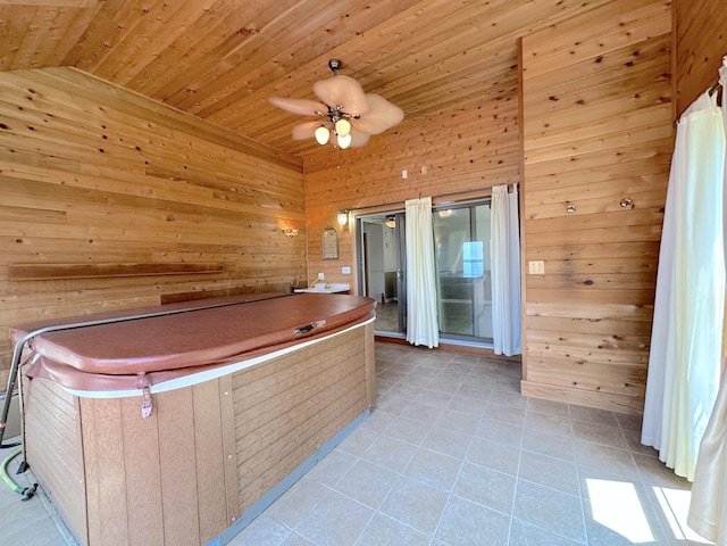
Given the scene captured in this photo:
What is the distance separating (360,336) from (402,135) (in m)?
3.26

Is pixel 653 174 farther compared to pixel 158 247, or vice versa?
pixel 158 247

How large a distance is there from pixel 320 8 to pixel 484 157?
2.41 m

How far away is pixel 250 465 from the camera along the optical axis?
140 cm

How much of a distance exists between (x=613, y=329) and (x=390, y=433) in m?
1.98

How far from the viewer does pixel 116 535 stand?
105 cm

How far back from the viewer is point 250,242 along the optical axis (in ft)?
14.1

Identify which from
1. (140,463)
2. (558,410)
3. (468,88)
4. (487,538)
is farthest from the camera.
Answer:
(468,88)

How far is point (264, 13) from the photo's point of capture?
216 cm

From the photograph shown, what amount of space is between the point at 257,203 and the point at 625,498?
476cm

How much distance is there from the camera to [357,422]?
2.22 meters

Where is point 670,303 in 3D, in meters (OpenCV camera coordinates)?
(1.83, 0.18, 1.69)

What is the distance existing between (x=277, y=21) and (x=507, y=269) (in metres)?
3.35

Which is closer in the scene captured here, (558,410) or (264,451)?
(264,451)

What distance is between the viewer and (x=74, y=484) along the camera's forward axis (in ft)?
3.67

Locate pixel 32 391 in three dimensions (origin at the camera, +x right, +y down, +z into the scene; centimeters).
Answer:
(-179, 64, 154)

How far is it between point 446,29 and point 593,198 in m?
1.85

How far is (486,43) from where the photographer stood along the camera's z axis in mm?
2572

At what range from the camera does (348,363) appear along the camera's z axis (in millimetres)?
2074

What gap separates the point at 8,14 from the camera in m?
1.83

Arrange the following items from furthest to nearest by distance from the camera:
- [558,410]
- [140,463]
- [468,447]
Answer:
[558,410], [468,447], [140,463]

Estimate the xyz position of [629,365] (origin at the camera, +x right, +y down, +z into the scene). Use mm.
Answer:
(2122, 738, 2270)
